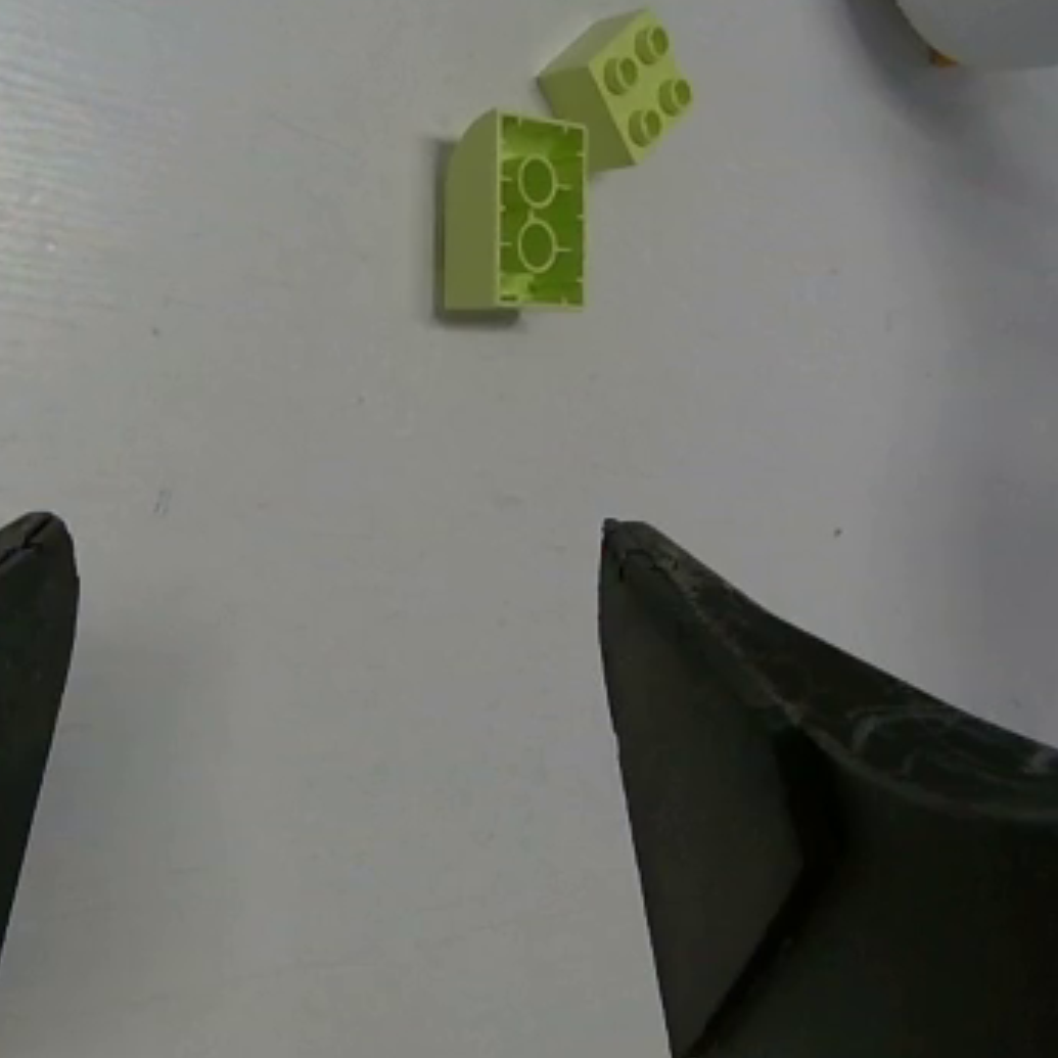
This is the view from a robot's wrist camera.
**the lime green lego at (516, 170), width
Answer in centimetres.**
3.7 cm

